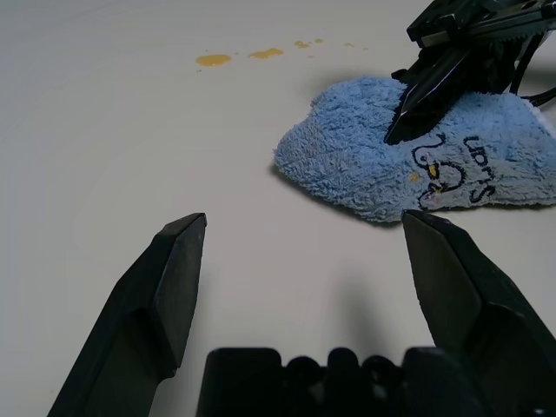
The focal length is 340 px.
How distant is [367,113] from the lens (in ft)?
0.658

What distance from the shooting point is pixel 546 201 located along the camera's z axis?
0.209m

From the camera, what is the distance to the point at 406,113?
196mm

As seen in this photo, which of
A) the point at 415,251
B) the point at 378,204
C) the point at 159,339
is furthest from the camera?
the point at 378,204

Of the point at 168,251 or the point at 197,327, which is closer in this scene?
the point at 168,251

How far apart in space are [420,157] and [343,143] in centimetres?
4.4

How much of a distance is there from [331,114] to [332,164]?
31mm

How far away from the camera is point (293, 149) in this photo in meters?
0.213

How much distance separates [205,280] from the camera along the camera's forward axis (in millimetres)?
172

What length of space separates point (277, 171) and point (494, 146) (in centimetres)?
13.1

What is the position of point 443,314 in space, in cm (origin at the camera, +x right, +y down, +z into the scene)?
(4.5, 2.9, 9.4)

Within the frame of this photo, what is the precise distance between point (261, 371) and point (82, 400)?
30mm

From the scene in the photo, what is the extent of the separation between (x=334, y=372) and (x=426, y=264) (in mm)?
59

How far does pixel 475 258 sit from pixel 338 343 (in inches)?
3.17

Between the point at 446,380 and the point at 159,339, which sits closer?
the point at 446,380

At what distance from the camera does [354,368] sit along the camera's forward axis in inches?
2.37

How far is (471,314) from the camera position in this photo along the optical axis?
79 millimetres

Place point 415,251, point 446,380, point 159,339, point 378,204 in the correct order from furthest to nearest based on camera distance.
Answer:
point 378,204, point 415,251, point 159,339, point 446,380

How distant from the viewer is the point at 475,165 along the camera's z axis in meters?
0.197

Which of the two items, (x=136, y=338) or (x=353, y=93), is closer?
(x=136, y=338)

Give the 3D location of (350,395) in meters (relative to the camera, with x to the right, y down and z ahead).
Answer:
(0.012, 0.031, 0.056)

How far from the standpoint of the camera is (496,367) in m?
0.077

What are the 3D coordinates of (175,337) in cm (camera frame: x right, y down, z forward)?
(-2.6, 3.2, 8.6)
